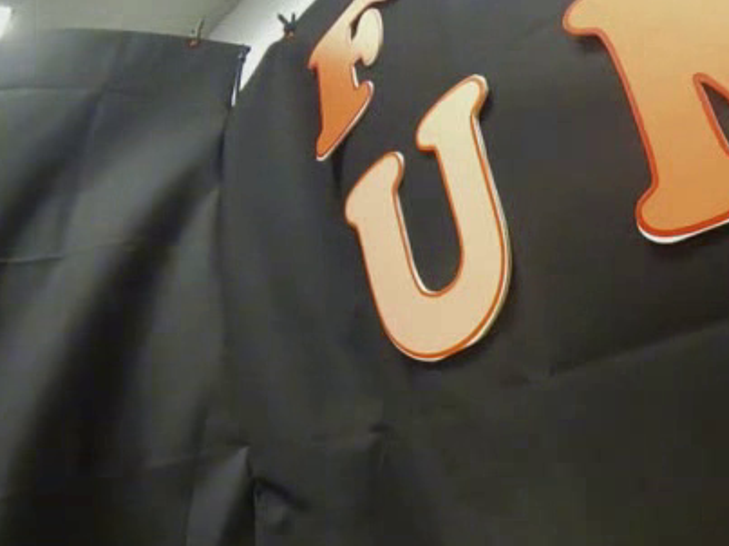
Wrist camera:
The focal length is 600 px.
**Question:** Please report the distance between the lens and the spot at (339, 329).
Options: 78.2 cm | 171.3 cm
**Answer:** 78.2 cm

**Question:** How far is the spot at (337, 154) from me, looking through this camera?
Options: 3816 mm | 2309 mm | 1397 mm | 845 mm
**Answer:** 845 mm

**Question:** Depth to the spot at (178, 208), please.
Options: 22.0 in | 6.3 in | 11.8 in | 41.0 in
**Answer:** 41.0 in

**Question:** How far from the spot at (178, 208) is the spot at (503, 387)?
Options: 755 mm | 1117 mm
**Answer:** 755 mm

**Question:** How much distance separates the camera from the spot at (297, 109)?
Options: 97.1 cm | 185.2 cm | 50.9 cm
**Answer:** 97.1 cm

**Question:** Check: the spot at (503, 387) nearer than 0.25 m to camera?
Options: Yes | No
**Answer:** No

